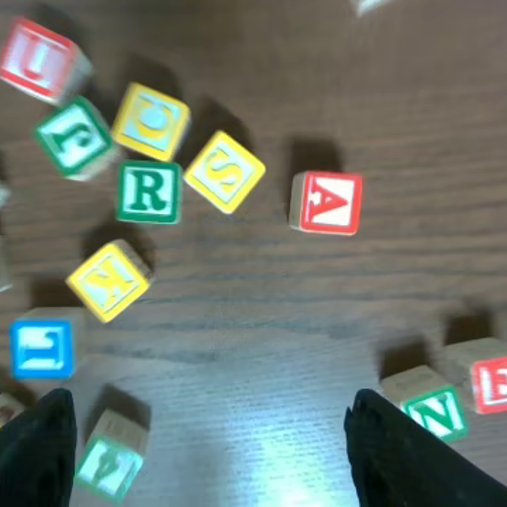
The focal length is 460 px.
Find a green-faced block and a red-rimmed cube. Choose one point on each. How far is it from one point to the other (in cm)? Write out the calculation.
Green-faced block: at (149, 189), depth ≈ 22.4 cm
Red-rimmed cube: at (42, 65), depth ≈ 21.8 cm
Offset across the image ≈ 7.8 cm
Depth offset = 22.4 - 21.8 = 0.6 cm
Total distance = √(offset across the image² + depth offset²) = √(7.8² + 0.6²) = 7.8 cm
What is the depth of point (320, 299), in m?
0.262
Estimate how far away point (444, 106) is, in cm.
25.2
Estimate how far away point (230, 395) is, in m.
0.268
